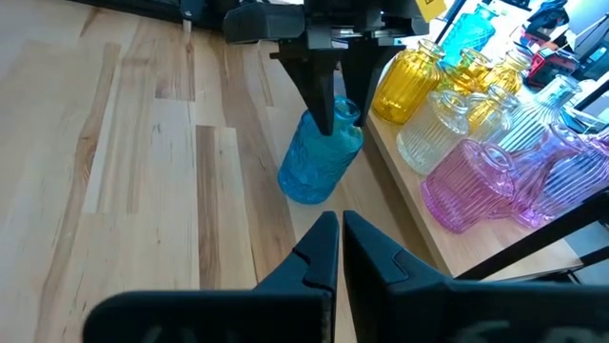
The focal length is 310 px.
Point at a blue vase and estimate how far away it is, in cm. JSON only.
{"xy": [320, 155], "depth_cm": 27.4}
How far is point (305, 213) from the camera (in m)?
0.317
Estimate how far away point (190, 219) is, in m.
0.270
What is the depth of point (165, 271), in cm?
23.6
